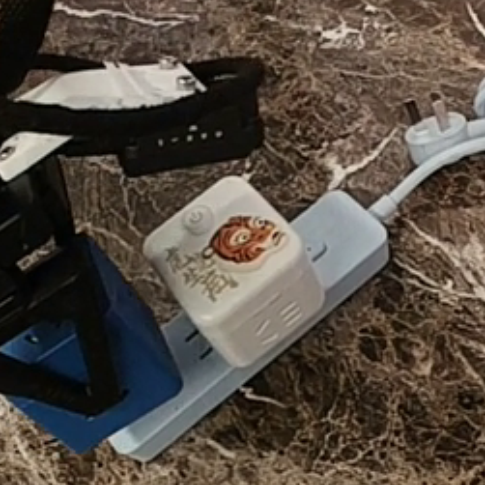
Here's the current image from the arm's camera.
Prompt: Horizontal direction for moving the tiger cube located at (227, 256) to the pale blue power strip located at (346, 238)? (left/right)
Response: right

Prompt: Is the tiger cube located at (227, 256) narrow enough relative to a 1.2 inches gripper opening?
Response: No.

